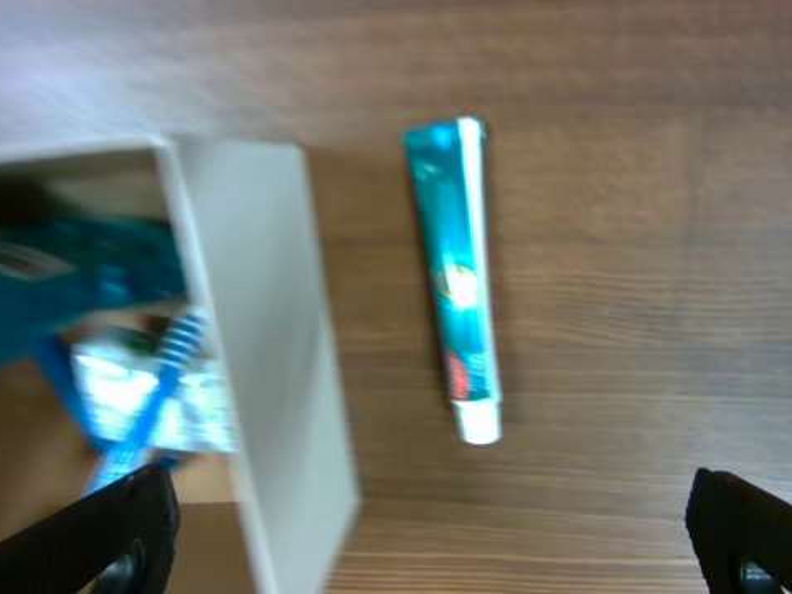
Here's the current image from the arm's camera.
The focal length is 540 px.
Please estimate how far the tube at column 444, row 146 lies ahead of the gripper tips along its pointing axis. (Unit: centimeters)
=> Approx. 16.7 cm.
